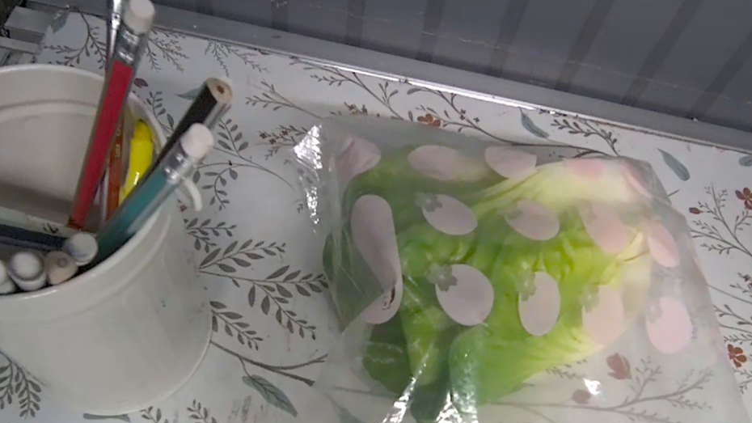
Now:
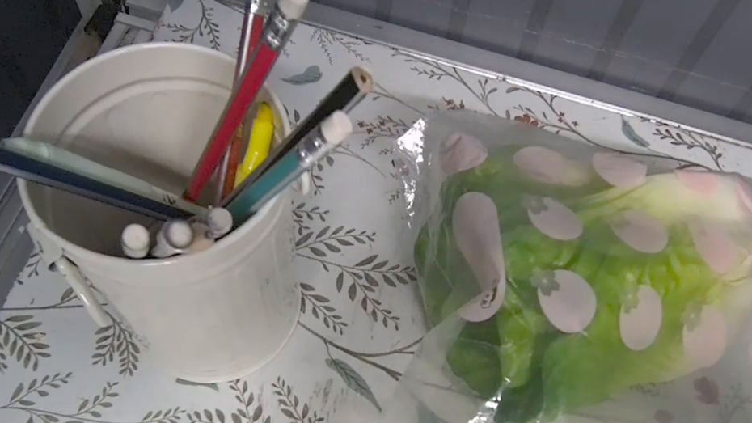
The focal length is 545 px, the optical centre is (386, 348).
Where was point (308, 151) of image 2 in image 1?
[172, 167]
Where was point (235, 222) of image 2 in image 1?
[104, 246]
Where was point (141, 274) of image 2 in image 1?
[18, 309]
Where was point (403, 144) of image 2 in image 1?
[299, 152]
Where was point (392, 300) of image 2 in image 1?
[307, 310]
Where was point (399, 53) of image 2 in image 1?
[297, 62]
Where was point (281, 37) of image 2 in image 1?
[133, 52]
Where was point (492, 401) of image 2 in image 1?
[400, 401]
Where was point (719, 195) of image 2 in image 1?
[607, 179]
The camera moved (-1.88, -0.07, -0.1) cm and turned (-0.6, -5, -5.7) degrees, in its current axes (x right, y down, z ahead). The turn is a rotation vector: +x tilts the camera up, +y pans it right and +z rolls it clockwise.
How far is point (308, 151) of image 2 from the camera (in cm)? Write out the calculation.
Same point in image 1: (172, 167)
Lens distortion: small, but non-square pixels can throw off triangulation
Estimated depth ≈ 15.8 cm
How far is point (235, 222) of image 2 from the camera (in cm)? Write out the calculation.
Same point in image 1: (104, 246)
Lens distortion: small, but non-square pixels can throw off triangulation
Estimated depth ≈ 19.1 cm
